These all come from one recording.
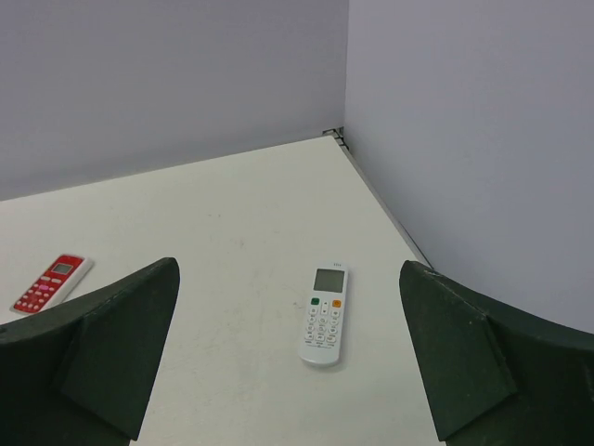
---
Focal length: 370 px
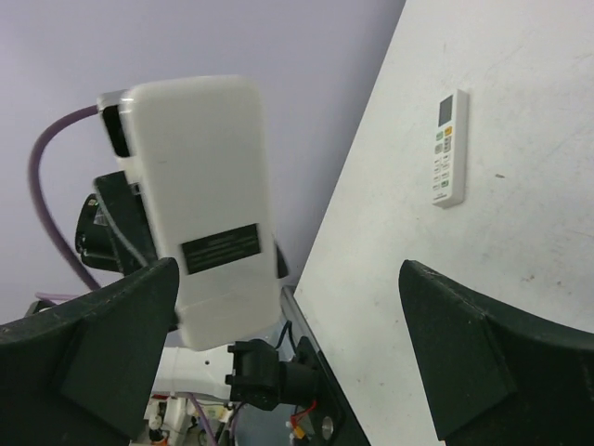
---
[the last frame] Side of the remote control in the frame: right.
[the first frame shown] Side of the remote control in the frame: left.
